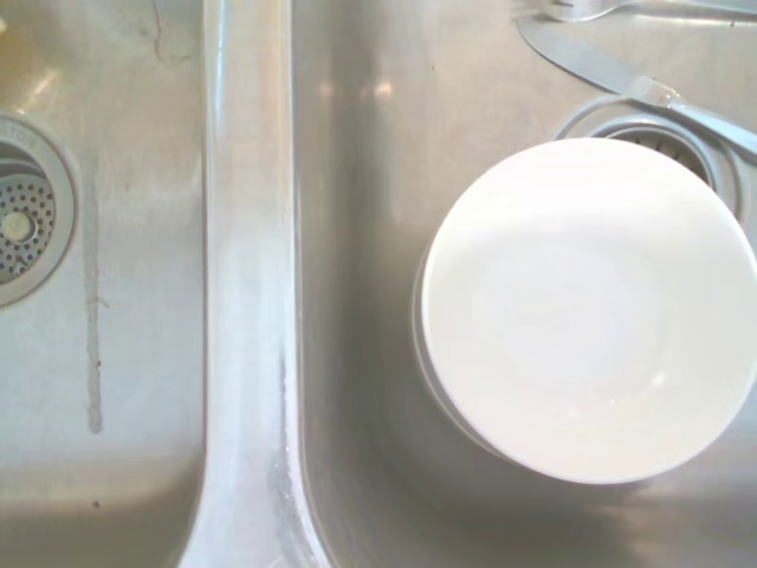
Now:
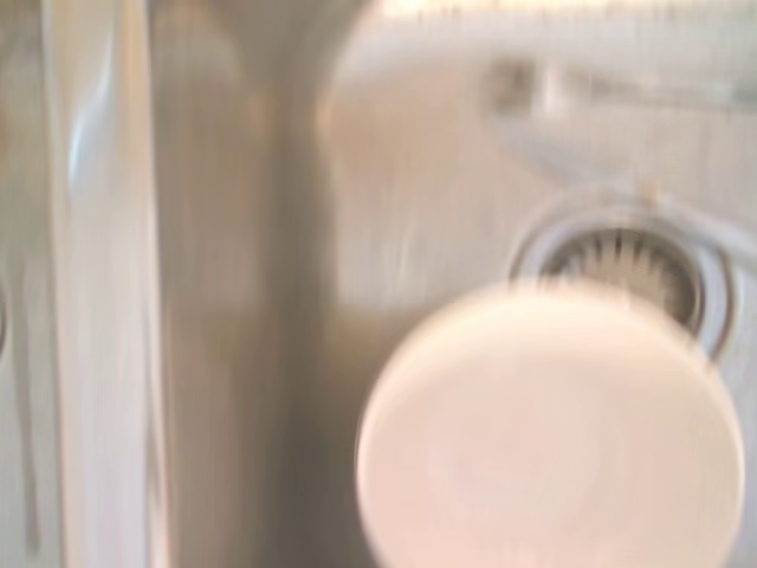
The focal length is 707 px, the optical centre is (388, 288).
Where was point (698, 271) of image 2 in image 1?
[711, 165]
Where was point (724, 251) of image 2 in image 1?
[728, 149]
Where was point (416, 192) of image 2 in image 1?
[456, 96]
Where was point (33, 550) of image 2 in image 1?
[101, 429]
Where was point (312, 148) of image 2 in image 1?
[362, 56]
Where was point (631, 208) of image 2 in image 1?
[649, 110]
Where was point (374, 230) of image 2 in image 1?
[418, 130]
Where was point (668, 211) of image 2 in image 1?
[683, 112]
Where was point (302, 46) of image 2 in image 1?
out of view
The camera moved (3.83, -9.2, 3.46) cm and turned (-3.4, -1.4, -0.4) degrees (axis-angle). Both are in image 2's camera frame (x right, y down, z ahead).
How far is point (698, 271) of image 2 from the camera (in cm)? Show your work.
Match in image 1: (711, 165)
Lens distortion: small
With the camera's turn undone = (711, 165) rotated by (3.4, 1.4, 0.4) degrees = (737, 122)
Parallax in y = 122 - 271 = -149 px
Pixels from centre = 122 - 288 = -166 px
Depth = (focal length * move down - pixels from centre * move ahead) / parallax = (707 * (-9.2) - (-166) * 3.46) / (-149) = (-6504.4 - (-574.36)) / (-149) = -5930.04 / (-149) = 39.8 cm
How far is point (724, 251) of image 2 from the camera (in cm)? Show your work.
Match in image 1: (728, 149)
Lens distortion: small
With the camera's turn undone = (728, 149) rotated by (3.4, 1.4, 0.4) degrees = (755, 105)
Parallax in y = 105 - 251 = -146 px
Pixels from centre = 105 - 288 = -183 px
Depth = (focal length * move down - pixels from centre * move ahead) / parallax = (707 * (-9.2) - (-183) * 3.46) / (-146) = (-6504.4 - (-633.18)) / (-146) = -5871.22 / (-146) = 40.2 cm
